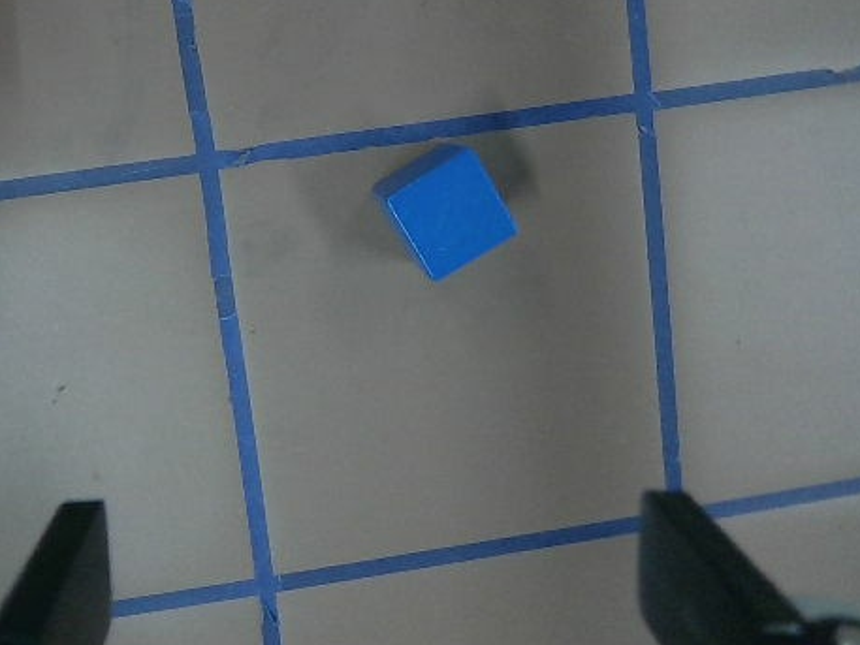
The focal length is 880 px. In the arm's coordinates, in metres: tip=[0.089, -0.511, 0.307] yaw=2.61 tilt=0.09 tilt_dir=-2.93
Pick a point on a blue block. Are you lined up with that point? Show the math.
Blue block: pixel (443, 200)
Going straight down, the gripper lands at: (287, 280)
Error right in the image ≈ 0.073 m
Error up in the image ≈ 0.043 m
Image right, in the arm's axes = (cos(yaw), sin(yaw)) = (cos(2.61), sin(2.61)) = (-0.862, 0.507)
Image up, in the arm's axes = (-sin(yaw), cos(yaw)) = (-0.507, -0.862)
Move = error right * image right + error up * image up = 0.073 * (-0.862, 0.507) + 0.043 * (-0.507, -0.862) = (-0.085, 0.000) m
Goal = tip + move = (0.089, -0.511) + (-0.085, 0.000) = (0.004, -0.511) m
Distance to move = sqrt((-0.085)^2 + 0.000^2) = 0.085 m
Lined up (within 0.02 m)? 0.085 >= 0.02, so no
